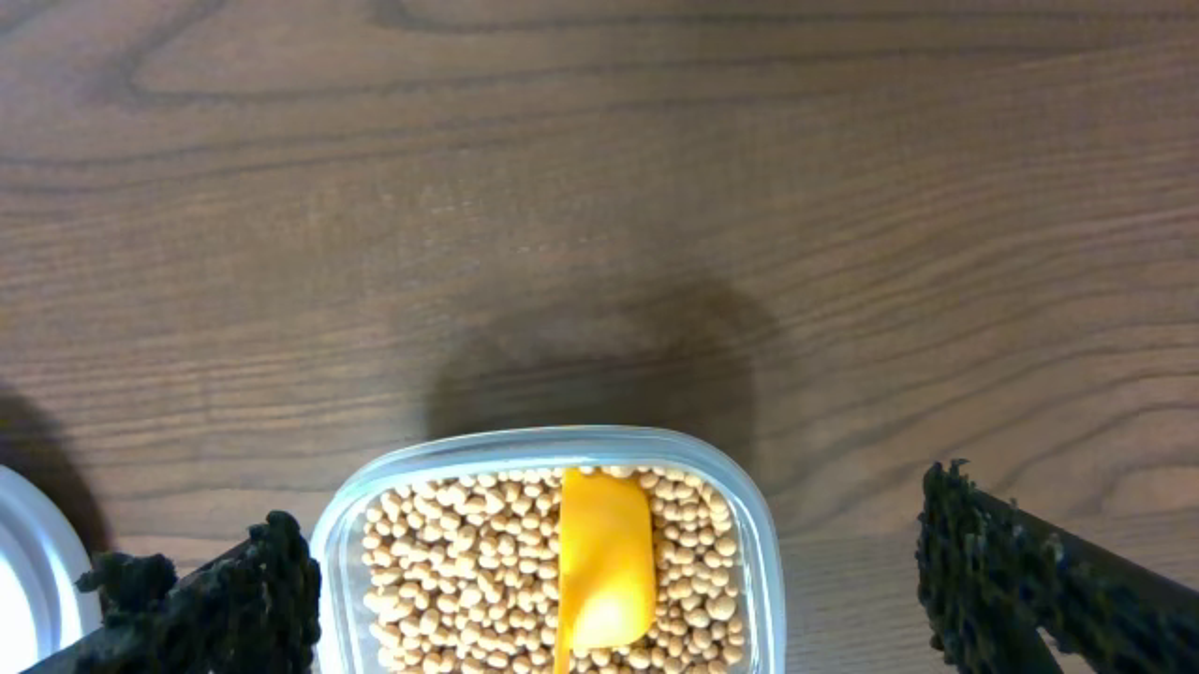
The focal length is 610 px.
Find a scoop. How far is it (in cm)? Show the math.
Location: (606, 558)
Edges: (558, 570), (653, 574)
Apparent size = √((653 - 558)² + (574 - 570)²) = 95 px
Real size ≈ 3.3 cm
Depth = focal length · real size / apparent size = 610 · 3.3 / 95 = 21.2 cm
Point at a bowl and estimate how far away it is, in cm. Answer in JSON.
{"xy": [576, 446], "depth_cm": 20.8}
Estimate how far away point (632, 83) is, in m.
0.26
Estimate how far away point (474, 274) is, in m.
0.28
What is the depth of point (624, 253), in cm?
27.0
